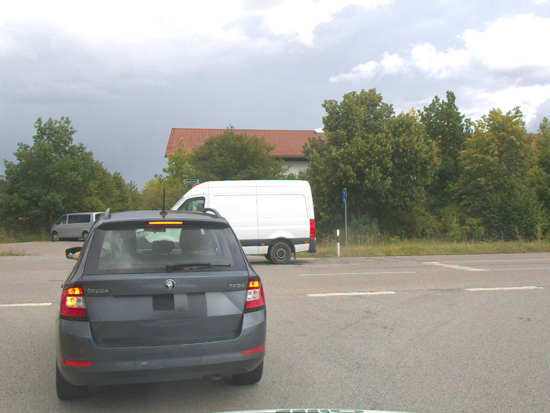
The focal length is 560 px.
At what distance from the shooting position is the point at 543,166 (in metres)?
36.0

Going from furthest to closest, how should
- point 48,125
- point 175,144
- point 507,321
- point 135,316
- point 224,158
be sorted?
point 175,144 > point 48,125 > point 224,158 > point 507,321 > point 135,316

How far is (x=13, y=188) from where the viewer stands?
1691 inches

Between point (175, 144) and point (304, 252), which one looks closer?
point (304, 252)

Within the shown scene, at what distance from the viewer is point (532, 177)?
32931 mm

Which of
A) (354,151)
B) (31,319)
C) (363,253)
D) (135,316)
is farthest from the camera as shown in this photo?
(354,151)

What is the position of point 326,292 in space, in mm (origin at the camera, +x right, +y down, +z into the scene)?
(961, 1514, 10299)

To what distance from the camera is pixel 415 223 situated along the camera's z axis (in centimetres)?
3376

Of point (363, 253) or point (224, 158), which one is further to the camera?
point (224, 158)

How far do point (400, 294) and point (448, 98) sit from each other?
32.9 meters

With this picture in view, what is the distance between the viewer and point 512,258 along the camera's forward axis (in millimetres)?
18958

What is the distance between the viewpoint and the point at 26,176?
142 feet

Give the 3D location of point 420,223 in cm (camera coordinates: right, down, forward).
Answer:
(894, 101, 3388)

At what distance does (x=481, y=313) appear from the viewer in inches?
314

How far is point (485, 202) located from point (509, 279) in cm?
2049

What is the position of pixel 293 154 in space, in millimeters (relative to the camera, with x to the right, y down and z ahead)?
(1528, -4192, 46823)

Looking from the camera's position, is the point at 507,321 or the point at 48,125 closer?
the point at 507,321

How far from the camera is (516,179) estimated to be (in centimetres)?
3196

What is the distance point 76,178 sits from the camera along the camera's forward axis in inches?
1653

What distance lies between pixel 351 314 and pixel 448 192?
99.5 ft

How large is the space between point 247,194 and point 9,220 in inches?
1342

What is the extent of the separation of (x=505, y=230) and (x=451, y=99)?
39.6ft

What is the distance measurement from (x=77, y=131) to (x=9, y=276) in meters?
32.9
